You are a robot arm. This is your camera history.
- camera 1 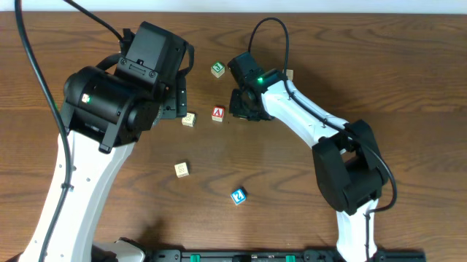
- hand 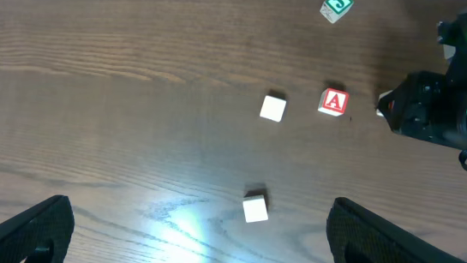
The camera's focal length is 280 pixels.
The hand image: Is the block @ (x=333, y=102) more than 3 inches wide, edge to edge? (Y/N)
N
